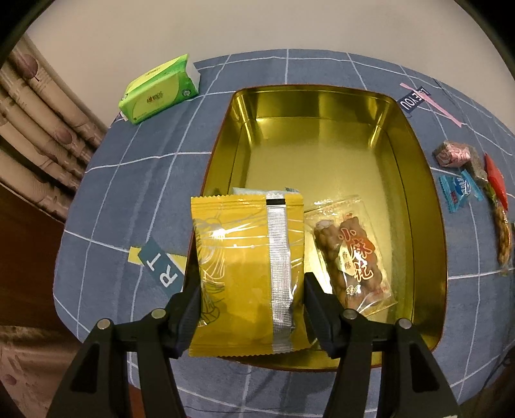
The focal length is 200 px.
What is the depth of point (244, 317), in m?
0.095
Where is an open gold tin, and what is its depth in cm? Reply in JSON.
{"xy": [415, 180], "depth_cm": 12.7}
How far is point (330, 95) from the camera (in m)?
0.164
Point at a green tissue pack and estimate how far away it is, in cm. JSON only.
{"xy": [161, 93], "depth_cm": 24.1}
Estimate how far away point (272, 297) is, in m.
0.096
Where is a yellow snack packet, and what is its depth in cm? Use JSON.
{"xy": [245, 260], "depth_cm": 9.8}
